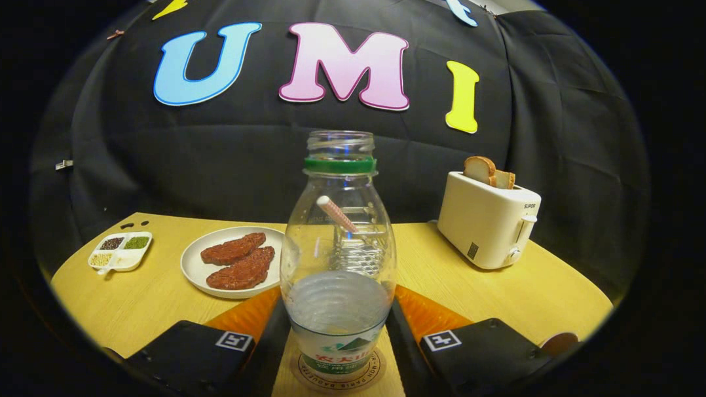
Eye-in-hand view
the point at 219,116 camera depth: 40.5 cm
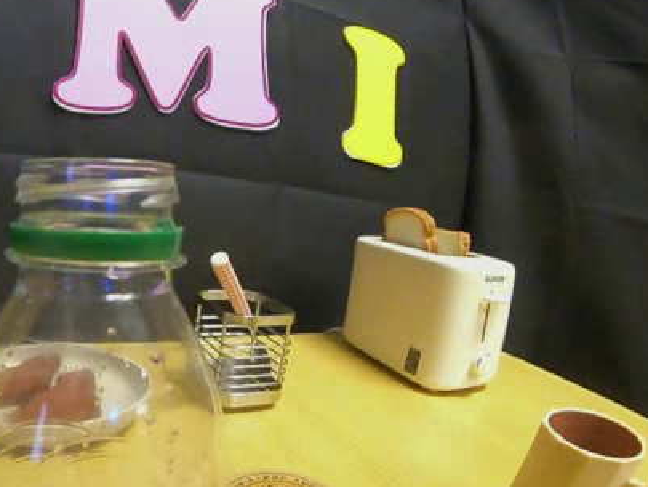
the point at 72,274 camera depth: 8.0 cm
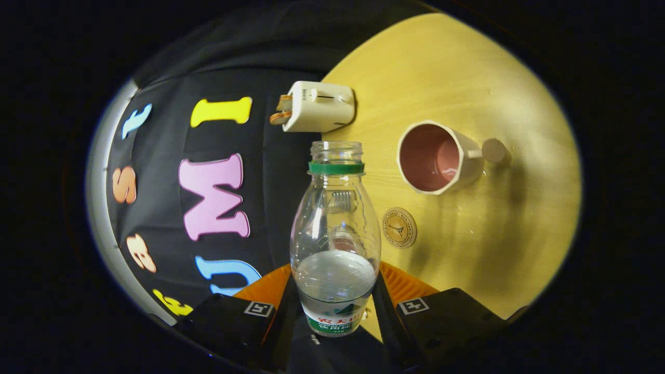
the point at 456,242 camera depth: 20.7 cm
